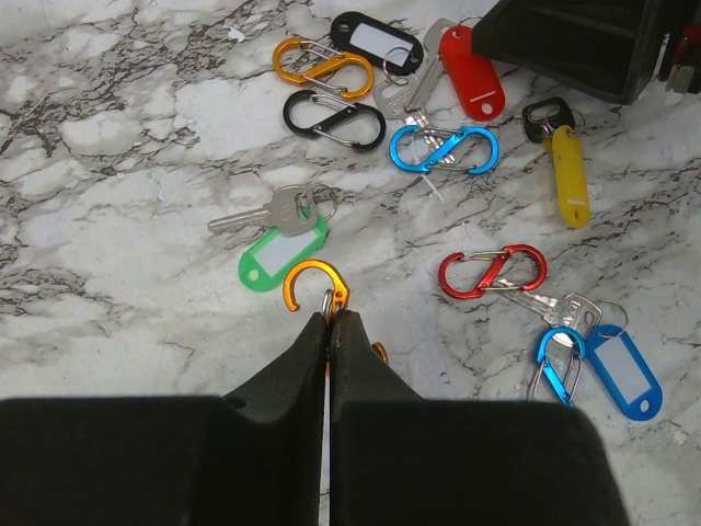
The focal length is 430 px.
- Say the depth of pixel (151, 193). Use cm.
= 20.9
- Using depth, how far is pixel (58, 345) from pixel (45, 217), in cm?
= 6.3
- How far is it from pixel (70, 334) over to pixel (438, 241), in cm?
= 18.2
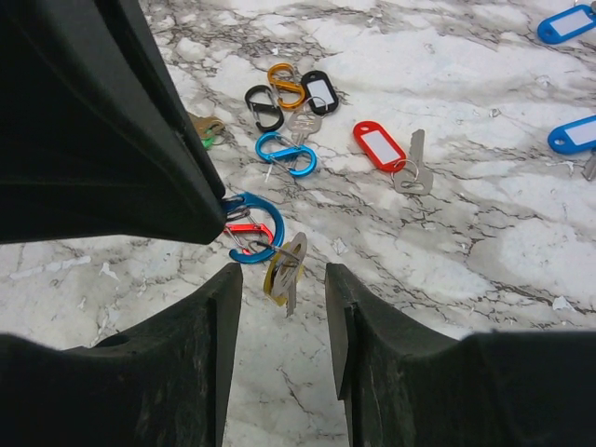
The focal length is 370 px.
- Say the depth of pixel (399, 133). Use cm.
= 25.8
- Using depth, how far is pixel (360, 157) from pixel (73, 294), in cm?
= 21.6
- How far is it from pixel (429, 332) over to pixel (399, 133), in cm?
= 20.3
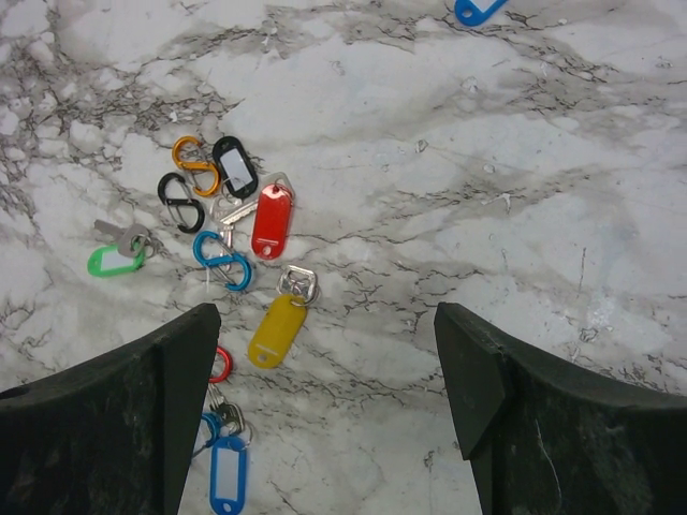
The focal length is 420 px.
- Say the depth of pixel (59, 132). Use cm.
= 34.0
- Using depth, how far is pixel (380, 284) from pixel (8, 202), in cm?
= 32.3
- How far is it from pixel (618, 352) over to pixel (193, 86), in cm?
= 31.7
